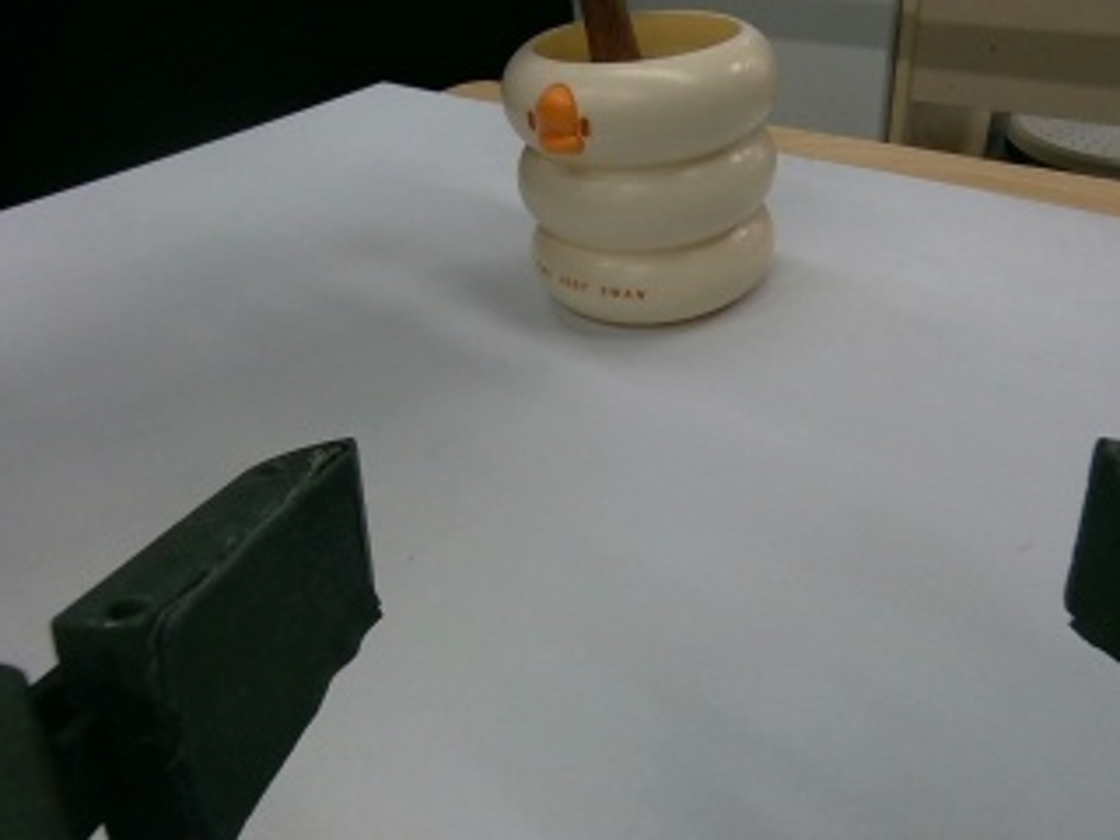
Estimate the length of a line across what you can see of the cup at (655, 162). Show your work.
Actual size ≈ 9.6 cm
Edge pixels: (519, 162), (775, 162)
Apparent size = 775 - 519 = 256 px
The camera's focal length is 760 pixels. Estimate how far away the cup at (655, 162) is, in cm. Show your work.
Depth = focal length · actual size / apparent size = 760 · 9.6 / 256 = 28.5 cm
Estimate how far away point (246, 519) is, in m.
0.069
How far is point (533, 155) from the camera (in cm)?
28.3
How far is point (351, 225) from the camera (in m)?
0.413
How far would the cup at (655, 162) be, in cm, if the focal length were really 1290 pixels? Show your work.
Depth = focal length · actual size / apparent size = 1290 · 9.6 / 256 = 48.4 cm
